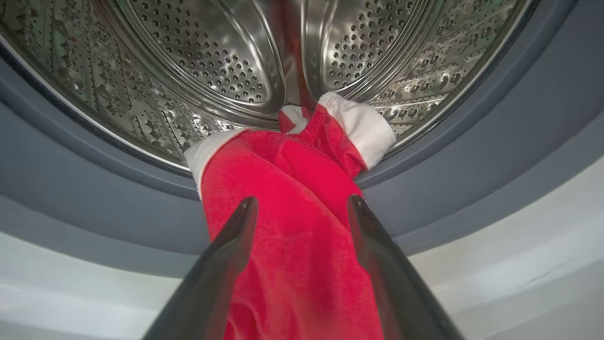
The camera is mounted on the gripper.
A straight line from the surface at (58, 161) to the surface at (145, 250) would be 3 inches long.
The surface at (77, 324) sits 7 inches from the camera.
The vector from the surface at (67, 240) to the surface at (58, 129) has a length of 4 inches.
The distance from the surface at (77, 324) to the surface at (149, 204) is 4 inches.
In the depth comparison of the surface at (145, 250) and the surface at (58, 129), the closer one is the surface at (145, 250).
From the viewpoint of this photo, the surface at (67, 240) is 5 inches away.
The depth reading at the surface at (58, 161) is 6 inches.
